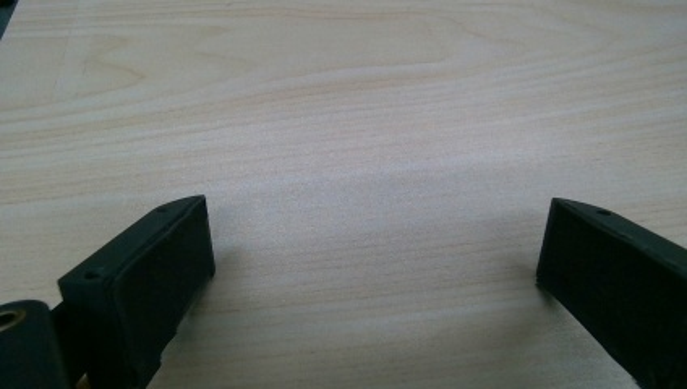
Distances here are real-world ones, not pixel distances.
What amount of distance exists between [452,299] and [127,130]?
0.398 ft

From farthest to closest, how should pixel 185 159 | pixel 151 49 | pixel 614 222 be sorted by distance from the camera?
pixel 151 49 → pixel 185 159 → pixel 614 222

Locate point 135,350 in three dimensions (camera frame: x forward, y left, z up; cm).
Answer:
(6.1, 3.7, -2.7)

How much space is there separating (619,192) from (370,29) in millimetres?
108

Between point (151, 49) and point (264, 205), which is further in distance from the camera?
point (151, 49)

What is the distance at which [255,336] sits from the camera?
0.09m

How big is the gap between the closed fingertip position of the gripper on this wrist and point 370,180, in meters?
0.01

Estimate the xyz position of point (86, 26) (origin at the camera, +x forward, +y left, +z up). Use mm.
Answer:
(146, 108, 71)

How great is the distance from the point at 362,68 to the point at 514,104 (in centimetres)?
5.8

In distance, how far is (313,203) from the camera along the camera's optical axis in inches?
4.36

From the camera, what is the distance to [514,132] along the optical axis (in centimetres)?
12.2

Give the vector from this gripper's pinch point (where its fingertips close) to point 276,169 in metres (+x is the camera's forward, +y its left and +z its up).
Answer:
(0.003, 0.032, 0.016)

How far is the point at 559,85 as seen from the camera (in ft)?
0.43

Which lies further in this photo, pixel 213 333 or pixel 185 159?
pixel 185 159

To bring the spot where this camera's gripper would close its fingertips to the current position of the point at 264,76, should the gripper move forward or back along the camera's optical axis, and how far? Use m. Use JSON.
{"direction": "forward", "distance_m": 0.020}

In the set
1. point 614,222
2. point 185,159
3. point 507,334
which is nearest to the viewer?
point 614,222

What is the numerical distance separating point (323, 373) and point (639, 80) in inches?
6.02

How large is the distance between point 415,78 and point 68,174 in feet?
0.41

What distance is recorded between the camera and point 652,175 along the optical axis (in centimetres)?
11.4

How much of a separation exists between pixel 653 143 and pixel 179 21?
186 mm

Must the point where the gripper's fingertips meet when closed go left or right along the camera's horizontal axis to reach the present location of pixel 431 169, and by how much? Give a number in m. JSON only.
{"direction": "right", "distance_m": 0.019}

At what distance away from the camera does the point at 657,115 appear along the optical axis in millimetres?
124

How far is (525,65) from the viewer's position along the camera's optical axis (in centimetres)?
13.5

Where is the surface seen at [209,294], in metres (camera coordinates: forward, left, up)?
(0.099, 0.038, -0.028)

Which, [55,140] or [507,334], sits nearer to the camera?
[507,334]

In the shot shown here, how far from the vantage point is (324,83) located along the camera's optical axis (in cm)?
13.2

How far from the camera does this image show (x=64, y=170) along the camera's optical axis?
0.12 m
